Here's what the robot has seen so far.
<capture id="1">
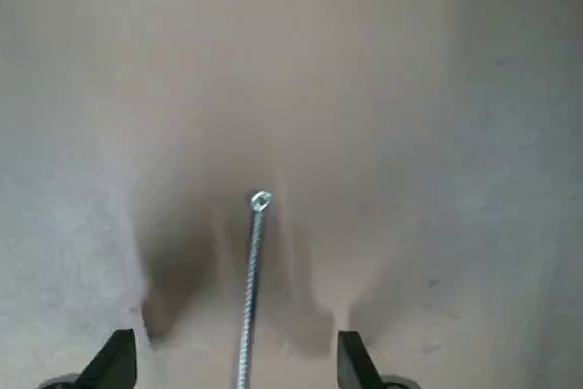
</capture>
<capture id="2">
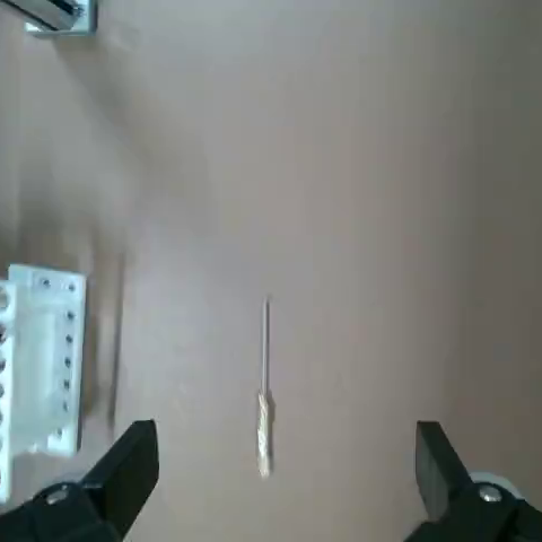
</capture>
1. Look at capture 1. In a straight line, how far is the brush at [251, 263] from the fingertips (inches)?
1.3
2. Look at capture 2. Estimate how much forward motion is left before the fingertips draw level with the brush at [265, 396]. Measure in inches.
11.9
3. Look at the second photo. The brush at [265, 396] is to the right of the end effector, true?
No.
